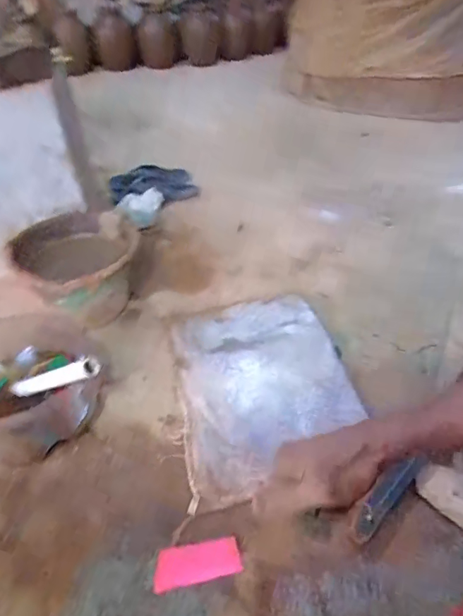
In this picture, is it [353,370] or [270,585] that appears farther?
[353,370]

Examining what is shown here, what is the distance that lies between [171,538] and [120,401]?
261 mm

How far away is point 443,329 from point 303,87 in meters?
2.02

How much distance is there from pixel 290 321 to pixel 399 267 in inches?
13.31

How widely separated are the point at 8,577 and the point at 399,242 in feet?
3.37

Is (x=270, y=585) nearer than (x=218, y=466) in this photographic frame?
Yes

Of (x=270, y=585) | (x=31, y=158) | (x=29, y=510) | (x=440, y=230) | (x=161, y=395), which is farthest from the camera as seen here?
(x=440, y=230)

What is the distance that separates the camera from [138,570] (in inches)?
22.69

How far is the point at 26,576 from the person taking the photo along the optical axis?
1.950 ft

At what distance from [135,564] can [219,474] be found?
163mm

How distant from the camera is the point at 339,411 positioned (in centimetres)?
75.4

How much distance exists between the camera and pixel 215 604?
0.55 m

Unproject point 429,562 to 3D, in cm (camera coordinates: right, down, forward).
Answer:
(26.0, 33.4, 59.5)

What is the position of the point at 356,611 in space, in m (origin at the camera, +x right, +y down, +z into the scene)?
(0.152, 0.372, 0.555)

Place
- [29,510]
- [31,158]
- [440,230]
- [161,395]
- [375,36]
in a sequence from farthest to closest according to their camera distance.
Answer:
1. [375,36]
2. [440,230]
3. [31,158]
4. [161,395]
5. [29,510]

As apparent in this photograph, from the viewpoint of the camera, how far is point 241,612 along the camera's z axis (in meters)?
0.54

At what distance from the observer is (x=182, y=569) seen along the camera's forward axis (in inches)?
22.92

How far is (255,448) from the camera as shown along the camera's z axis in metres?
0.71

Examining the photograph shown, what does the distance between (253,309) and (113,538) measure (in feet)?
1.59

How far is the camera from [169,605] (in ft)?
1.80

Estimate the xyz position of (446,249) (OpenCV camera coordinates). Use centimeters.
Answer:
(56.1, -15.4, 118.3)

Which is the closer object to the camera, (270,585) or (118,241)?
(270,585)

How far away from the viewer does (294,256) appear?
1.22 metres
